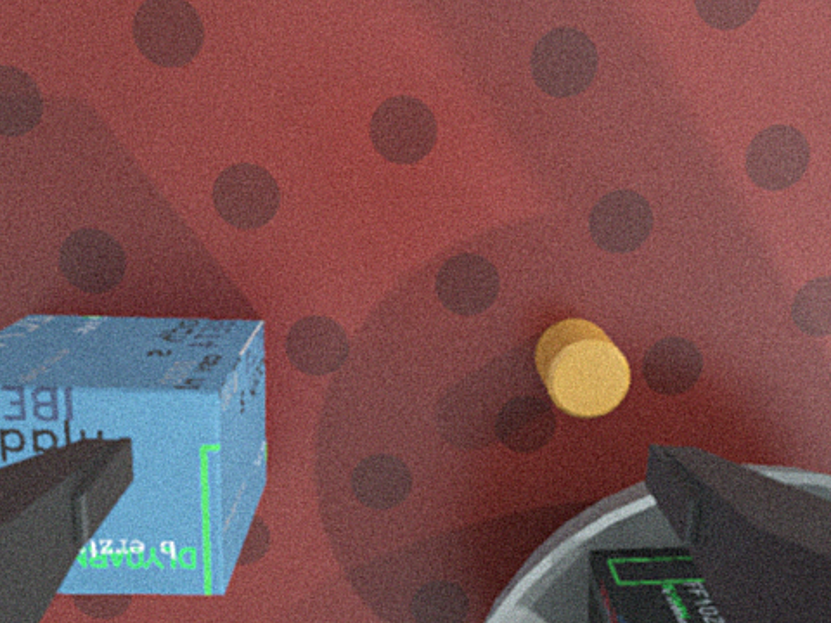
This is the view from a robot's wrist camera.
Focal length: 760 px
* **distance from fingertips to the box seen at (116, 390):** 10cm
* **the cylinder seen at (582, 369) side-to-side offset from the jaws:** 5cm to the right
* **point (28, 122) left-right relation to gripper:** left
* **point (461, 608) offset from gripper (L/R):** 2cm to the right
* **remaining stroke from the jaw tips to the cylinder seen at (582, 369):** 11cm
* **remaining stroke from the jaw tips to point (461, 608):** 13cm
